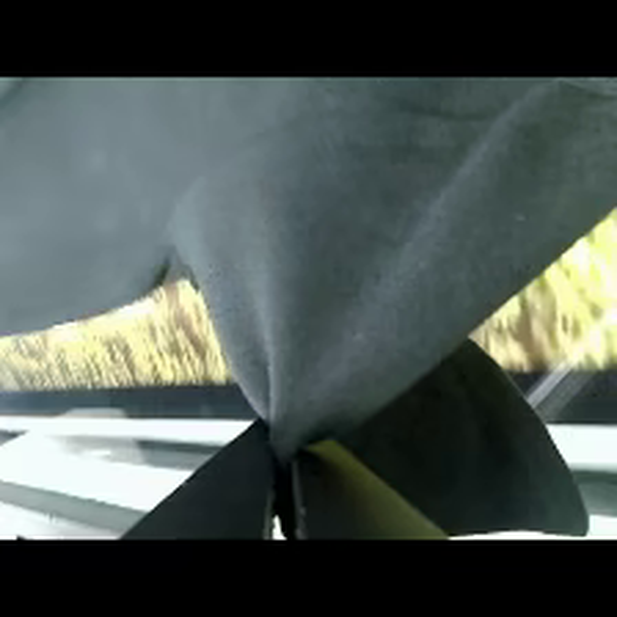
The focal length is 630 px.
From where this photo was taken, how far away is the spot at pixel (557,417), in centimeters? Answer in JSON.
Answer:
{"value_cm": 25.5}
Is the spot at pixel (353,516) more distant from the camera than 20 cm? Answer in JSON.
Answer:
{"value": false}
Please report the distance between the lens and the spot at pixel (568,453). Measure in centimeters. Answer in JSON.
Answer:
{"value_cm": 25.7}
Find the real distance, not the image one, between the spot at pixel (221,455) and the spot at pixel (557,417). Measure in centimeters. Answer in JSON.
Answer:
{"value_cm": 17.7}
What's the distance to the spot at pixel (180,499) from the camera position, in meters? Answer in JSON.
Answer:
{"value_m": 0.111}
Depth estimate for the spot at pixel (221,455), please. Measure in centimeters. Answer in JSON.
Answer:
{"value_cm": 13.2}
